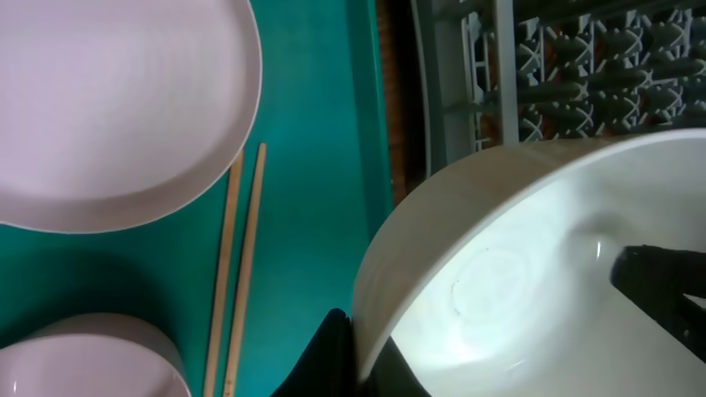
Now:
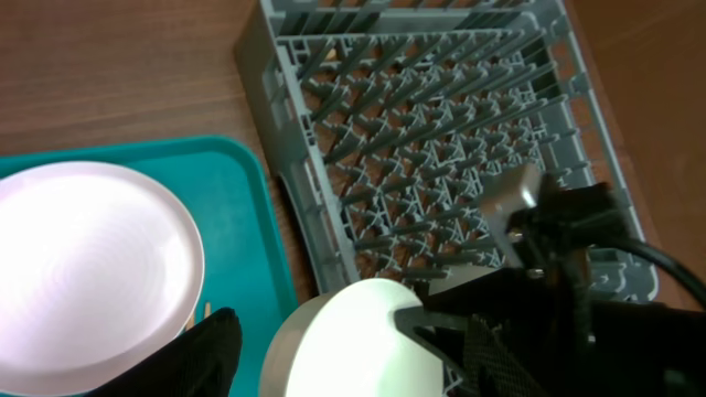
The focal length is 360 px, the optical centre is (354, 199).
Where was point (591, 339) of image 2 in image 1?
moved
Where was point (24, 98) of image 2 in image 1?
out of view
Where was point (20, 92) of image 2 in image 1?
out of view
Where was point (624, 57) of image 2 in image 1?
out of view
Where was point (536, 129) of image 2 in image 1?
out of view
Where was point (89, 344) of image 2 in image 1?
[107, 167]
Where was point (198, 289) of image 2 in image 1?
[255, 117]
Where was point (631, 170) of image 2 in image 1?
out of view
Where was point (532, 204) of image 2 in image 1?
moved
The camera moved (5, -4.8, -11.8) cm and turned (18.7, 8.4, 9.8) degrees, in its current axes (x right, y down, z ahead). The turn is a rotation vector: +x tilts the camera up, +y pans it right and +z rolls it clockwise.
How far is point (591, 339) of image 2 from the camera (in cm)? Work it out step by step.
Same point in image 1: it moved, so can't triangulate
Estimated depth ≈ 16.2 cm
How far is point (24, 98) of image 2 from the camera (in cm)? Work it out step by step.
Same point in image 1: out of view, so can't triangulate
Estimated depth ≈ 31.2 cm
